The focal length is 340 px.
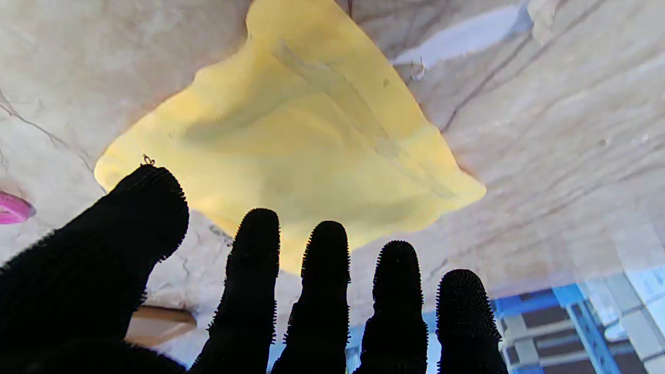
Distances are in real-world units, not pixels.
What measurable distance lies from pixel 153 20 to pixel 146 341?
0.52 meters

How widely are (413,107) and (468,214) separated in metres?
0.11

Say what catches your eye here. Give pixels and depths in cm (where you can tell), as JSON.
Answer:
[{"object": "glass rod", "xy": [350, 111]}, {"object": "cloth", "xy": [265, 144], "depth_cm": 15.2}]

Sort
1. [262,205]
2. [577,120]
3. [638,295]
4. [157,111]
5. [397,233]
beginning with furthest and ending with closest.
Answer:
[638,295] > [397,233] > [262,205] > [577,120] > [157,111]

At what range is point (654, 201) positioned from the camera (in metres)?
0.23

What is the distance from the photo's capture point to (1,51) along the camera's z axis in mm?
103

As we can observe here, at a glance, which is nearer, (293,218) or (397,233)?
(293,218)

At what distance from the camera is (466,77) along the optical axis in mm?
132

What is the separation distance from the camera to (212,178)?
16.9 centimetres

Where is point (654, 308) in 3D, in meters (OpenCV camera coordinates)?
(0.312, 0.118, 0.338)

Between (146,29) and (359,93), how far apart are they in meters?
0.08

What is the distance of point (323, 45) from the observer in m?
0.11

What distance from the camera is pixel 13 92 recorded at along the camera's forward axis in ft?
0.38

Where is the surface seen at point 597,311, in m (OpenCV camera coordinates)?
(0.277, 0.132, 0.363)

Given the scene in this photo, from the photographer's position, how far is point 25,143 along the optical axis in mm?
137

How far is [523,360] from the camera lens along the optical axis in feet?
1.24

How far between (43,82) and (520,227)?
0.28 meters

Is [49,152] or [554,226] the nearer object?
[49,152]
